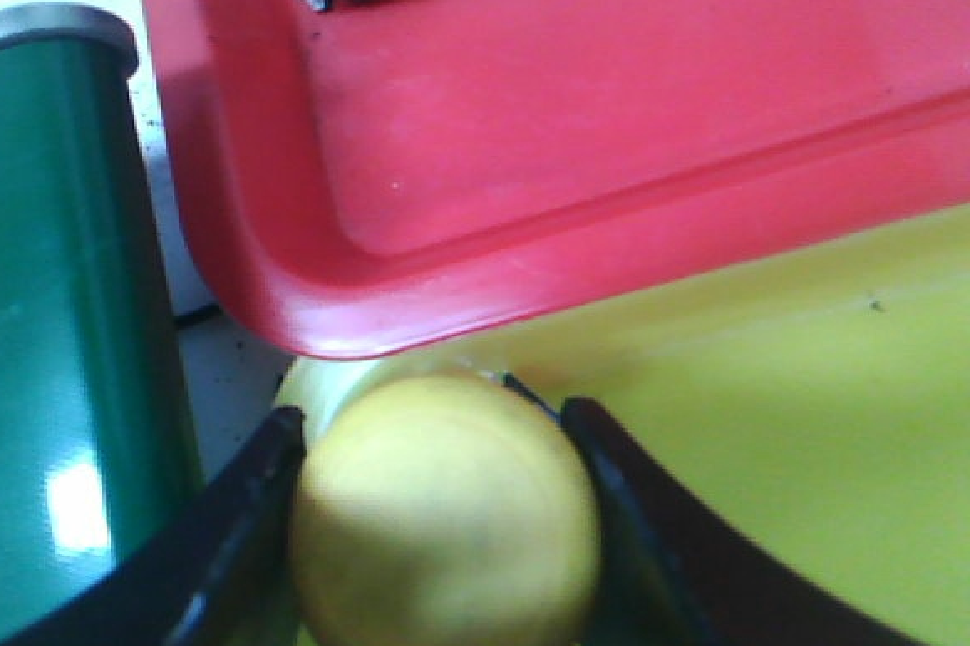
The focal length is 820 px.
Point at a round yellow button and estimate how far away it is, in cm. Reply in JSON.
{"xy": [444, 531], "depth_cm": 8.7}
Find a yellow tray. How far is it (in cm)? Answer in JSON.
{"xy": [803, 414], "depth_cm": 16.3}
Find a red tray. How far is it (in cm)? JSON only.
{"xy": [602, 79], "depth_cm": 18.3}
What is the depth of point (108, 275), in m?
0.128
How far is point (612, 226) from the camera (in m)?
0.147
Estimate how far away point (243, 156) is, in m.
0.168
